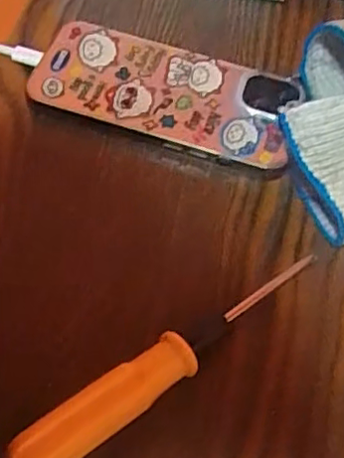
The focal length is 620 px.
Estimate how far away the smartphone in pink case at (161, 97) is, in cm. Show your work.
Opposite edges: (28, 79), (287, 154)
True span ≈ 14.6 cm
Span in the image = sqrt((287 - 28)^2 + (154 - 79)^2) = 270 px
Distance from the camera = focal length * true span / span in the image = 620 * 14.6 / 270 = 33.5 cm
